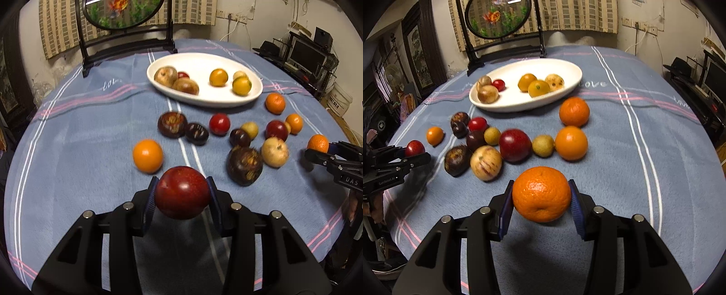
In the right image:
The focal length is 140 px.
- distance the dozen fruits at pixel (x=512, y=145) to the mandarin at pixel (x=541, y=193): 76 millimetres
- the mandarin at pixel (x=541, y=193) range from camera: 90 millimetres
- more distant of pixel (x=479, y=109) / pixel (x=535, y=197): pixel (x=479, y=109)
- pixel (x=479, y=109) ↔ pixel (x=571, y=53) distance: 431 millimetres
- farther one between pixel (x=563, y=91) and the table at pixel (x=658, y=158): pixel (x=563, y=91)
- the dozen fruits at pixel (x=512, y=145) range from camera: 151 millimetres
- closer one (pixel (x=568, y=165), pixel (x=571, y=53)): pixel (x=568, y=165)
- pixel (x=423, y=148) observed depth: 172 millimetres
